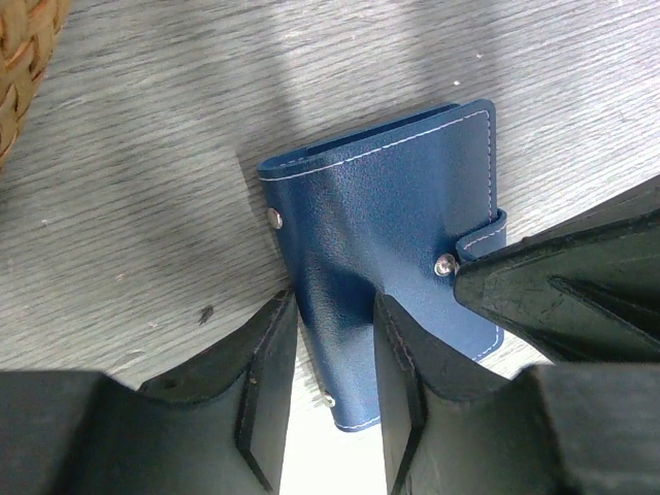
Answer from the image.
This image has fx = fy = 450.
Q1. The spot at pixel (228, 203) is how far from the spot at pixel (180, 218)? [centimetres] Tell me briefly.
A1. Estimated: 1.4 centimetres.

Q2. Need depth of the spot at pixel (6, 355) from the camera. [centimetres] Tell me briefly.
A2. 12.2 centimetres from the camera.

Q3. How far away from the viewer does the spot at pixel (228, 203) sit? [centimetres] Tell me briefly.
A3. The camera is 13.2 centimetres from the spot at pixel (228, 203).

Q4. hey which is further back, the spot at pixel (657, 101) or the spot at pixel (76, 282)
Tell me briefly.
A4. The spot at pixel (657, 101) lies farther out.

